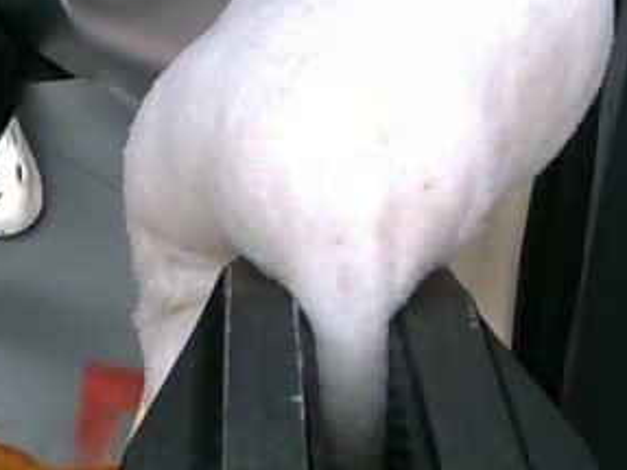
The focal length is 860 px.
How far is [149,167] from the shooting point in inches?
4.15

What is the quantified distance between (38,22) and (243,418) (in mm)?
288

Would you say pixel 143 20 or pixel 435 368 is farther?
pixel 143 20

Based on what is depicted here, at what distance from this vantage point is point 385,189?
76mm

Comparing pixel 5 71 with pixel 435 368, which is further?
pixel 5 71

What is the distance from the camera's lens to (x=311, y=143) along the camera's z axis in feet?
0.250

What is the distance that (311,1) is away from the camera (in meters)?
0.087

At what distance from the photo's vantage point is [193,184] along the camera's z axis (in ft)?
0.293

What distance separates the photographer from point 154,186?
0.104 meters

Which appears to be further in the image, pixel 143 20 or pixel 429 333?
pixel 143 20

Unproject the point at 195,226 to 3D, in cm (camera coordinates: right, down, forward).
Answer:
(-1.3, -0.1, 9.4)

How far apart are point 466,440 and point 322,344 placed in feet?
0.046

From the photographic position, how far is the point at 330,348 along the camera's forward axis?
74mm

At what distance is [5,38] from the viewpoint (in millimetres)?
301

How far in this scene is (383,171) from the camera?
0.250 ft

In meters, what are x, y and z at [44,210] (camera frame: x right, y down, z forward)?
(-0.315, -0.029, 0.988)

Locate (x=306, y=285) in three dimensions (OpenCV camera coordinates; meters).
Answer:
(-0.001, 0.004, 0.074)

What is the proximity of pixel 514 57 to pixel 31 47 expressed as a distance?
0.286m

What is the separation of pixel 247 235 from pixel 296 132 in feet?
0.033

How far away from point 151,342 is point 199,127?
0.043 meters
